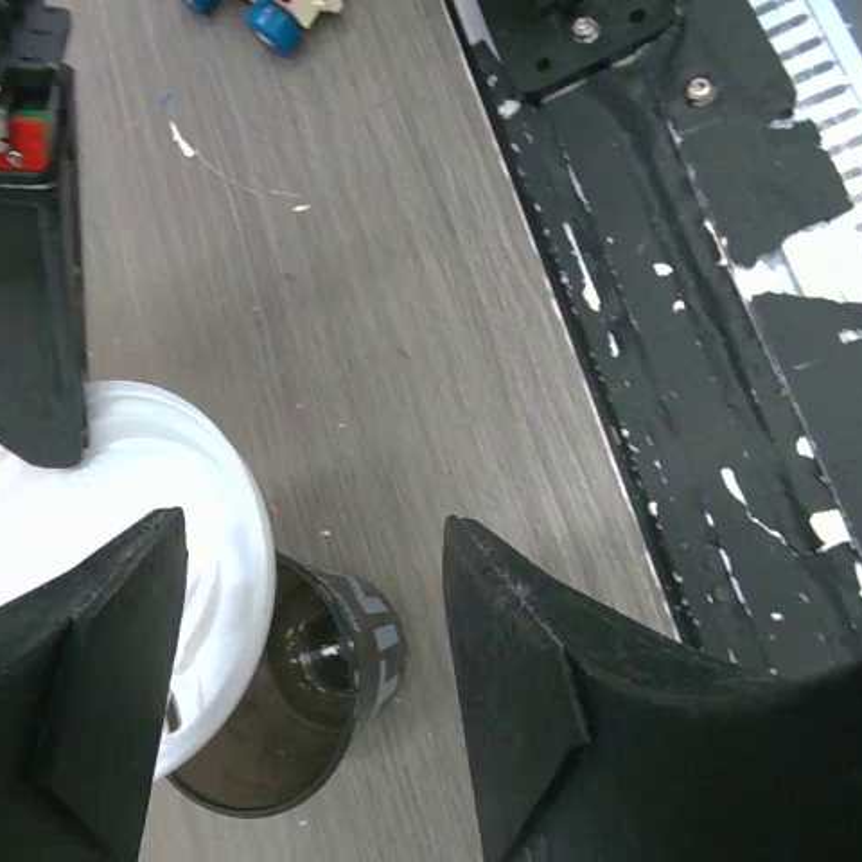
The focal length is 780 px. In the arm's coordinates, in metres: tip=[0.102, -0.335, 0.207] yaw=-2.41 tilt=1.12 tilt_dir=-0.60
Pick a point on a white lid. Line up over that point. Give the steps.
White lid: pixel (20, 519)
Going straight down, the gripper lands at: (523, 559)
Error right in the picture ≈ -0.084 m
Error up in the picture ≈ 0.005 m
Picture right, in the arm's axes = (cos(yaw), sin(yaw)) = (cos(-2.41), sin(-2.41)) = (-0.744, -0.668)
Picture up, in the arm's axes = (-sin(yaw), cos(yaw)) = (0.668, -0.744)
Move = error right · picture right + error up · picture up = -0.084 · (-0.744, -0.668) + 0.005 · (0.668, -0.744) = (0.066, 0.052) m
New position = tip + move = (0.102, -0.335) + (0.066, 0.052) = (0.168, -0.283) m
Length of the move = √(0.066² + 0.052²) = 0.084 m
Already lined up (within 0.02 m)? 0.084 ≥ 0.02, so no
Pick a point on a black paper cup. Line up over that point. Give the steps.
Black paper cup: pixel (327, 677)
Going straight down, the gripper lands at: (523, 559)
Error right in the picture ≈ -0.087 m
Error up in the picture ≈ -0.050 m
Picture right, in the arm's axes = (cos(yaw), sin(yaw)) = (cos(-2.41), sin(-2.41)) = (-0.744, -0.668)
Picture up, in the arm's axes = (-sin(yaw), cos(yaw)) = (0.668, -0.744)
Move = error right · picture right + error up · picture up = -0.087 · (-0.744, -0.668) + (-0.050) · (0.668, -0.744) = (0.031, 0.095) m
New position = tip + move = (0.102, -0.335) + (0.031, 0.095) = (0.133, -0.240) m
Length of the move = √(0.031² + 0.095²) = 0.100 m
Already lined up (within 0.02 m)? 0.100 ≥ 0.02, so no
